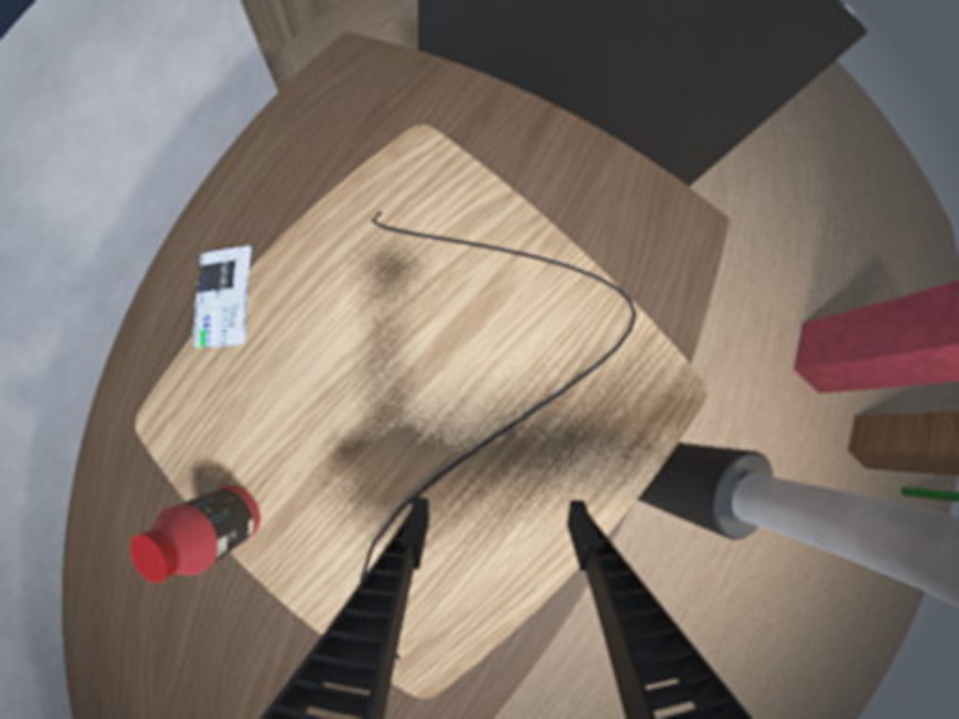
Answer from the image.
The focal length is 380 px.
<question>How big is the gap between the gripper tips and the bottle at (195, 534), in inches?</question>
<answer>about 7.3 in</answer>
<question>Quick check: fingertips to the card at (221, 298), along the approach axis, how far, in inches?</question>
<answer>about 5.1 in</answer>
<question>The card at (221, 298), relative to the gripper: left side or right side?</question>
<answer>left</answer>
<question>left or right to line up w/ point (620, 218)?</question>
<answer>right</answer>
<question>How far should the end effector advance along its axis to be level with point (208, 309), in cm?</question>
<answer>about 12.5 cm</answer>
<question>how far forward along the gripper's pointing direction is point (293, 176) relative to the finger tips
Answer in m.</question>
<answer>about 0.179 m</answer>
